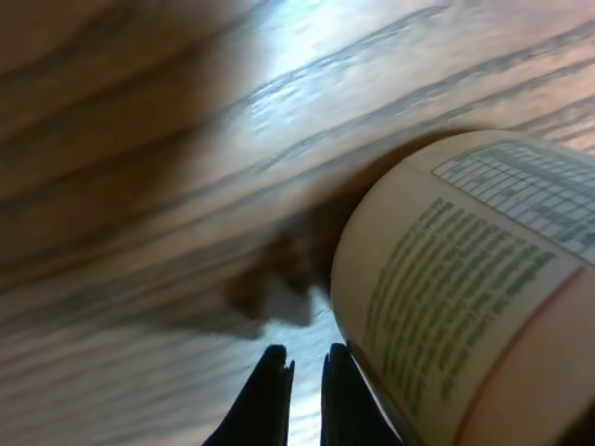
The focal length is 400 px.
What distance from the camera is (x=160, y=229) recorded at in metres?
0.08

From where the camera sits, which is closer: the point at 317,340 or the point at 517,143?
the point at 517,143

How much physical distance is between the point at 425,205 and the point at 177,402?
0.262ft

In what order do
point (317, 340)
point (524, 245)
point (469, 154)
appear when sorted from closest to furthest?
point (524, 245) < point (469, 154) < point (317, 340)

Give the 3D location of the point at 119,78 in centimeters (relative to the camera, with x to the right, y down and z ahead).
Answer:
(-3.1, -2.5, 6.9)

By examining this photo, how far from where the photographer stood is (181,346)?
9.7 centimetres

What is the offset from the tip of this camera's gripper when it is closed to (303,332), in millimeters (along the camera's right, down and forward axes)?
(4, -5, 10)

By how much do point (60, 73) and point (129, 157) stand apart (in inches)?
0.69

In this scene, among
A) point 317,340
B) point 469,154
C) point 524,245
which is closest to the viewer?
point 524,245

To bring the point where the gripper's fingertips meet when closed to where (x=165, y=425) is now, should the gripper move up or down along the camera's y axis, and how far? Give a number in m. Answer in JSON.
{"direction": "down", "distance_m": 0.020}

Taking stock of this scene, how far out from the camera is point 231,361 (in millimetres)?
103

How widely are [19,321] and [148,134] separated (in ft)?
0.16

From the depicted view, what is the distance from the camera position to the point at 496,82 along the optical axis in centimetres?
8.8

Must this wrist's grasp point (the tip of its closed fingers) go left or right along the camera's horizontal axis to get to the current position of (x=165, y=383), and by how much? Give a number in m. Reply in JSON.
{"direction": "left", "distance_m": 0.031}

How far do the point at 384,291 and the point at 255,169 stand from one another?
3.5 cm

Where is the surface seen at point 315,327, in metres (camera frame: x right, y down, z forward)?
(0.005, 0.027, 0.105)

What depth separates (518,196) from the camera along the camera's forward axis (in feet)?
0.23

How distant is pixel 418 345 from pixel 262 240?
0.04 meters

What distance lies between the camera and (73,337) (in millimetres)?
88

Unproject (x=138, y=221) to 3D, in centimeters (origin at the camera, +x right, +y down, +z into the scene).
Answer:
(-3.2, 0.0, 8.1)

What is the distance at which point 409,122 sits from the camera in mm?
87

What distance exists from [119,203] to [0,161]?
0.02 meters

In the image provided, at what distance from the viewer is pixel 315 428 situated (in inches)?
2.34

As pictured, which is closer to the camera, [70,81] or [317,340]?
[70,81]

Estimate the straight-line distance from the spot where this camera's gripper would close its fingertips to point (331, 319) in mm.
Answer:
18

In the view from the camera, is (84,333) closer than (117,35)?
No

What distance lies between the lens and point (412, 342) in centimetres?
6.8
